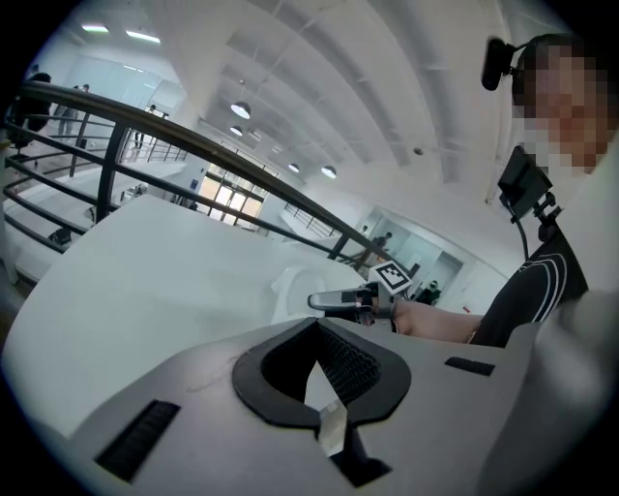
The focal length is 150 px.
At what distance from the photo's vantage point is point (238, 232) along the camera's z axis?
0.527m

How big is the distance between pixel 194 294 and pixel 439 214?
4550 millimetres

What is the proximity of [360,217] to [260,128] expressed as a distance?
5.436 metres

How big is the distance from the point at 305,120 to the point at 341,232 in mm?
5142

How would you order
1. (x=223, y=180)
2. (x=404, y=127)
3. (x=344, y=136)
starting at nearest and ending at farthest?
(x=404, y=127)
(x=344, y=136)
(x=223, y=180)

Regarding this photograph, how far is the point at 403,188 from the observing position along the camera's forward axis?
3.829m

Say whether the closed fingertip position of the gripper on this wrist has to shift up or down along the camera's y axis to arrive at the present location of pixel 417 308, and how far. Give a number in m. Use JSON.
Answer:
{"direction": "down", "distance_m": 0.056}

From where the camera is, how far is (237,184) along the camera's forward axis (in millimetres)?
6444

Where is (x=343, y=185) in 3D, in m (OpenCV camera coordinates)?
(1.230, -2.527, 5.495)

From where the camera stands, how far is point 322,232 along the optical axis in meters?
5.842

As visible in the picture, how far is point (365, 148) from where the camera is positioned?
4.262 metres

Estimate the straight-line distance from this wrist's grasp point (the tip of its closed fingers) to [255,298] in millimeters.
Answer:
244

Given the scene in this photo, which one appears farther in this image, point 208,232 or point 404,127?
point 404,127

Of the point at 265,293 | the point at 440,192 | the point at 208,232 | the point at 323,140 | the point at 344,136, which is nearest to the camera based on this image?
the point at 265,293

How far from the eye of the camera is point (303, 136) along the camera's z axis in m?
4.967

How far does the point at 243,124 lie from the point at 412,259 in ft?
27.869

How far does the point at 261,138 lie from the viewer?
5001 millimetres

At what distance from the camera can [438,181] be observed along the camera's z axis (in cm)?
311.3

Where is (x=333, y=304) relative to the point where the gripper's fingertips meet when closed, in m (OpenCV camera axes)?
(0.027, 0.042, 0.131)

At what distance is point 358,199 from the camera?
507.1 centimetres

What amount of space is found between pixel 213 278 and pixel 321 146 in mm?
6391

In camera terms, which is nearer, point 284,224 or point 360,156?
point 360,156

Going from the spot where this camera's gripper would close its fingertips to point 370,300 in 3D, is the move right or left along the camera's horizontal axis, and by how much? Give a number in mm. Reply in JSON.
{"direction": "right", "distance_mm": 93}

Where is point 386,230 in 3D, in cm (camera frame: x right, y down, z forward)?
(304.5, -78.4, 567.8)

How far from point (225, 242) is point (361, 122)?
15.417 ft

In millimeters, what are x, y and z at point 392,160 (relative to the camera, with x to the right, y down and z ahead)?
(2545, -2850, 3953)

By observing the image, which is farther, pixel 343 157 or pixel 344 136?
pixel 343 157
